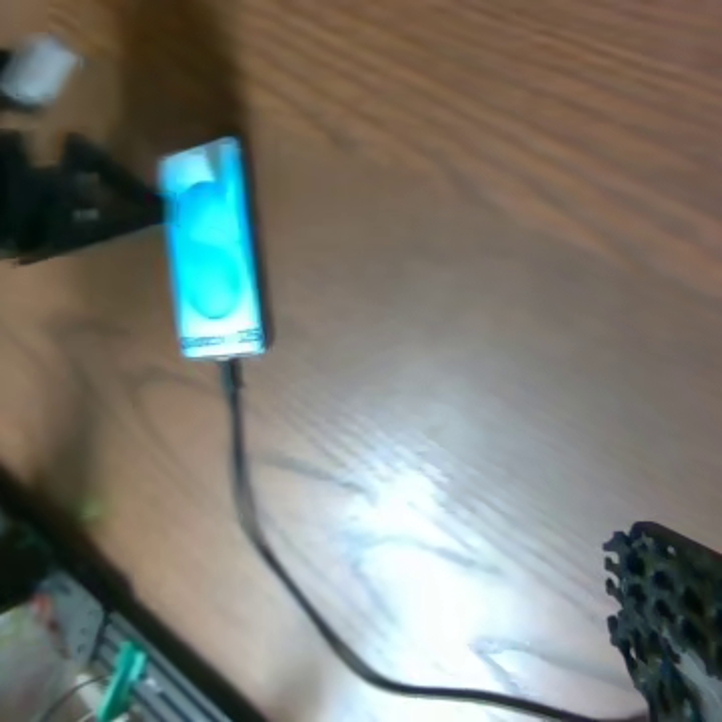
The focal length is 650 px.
TCP move to the smartphone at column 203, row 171 (L/R, U/D, F/B) = left 0.045 m; up 0.004 m; forward 0.377 m
